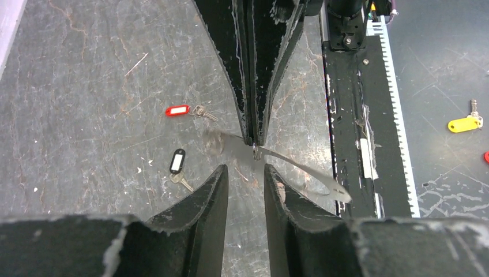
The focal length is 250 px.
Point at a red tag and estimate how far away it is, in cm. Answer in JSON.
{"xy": [178, 110], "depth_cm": 48.3}
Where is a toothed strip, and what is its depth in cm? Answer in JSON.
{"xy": [395, 105], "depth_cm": 45.4}
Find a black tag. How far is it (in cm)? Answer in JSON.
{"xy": [178, 161], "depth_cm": 45.4}
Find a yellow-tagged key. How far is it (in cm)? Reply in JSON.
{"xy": [462, 122], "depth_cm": 42.9}
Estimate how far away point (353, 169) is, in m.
0.429
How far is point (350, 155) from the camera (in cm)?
43.6
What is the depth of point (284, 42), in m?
0.104
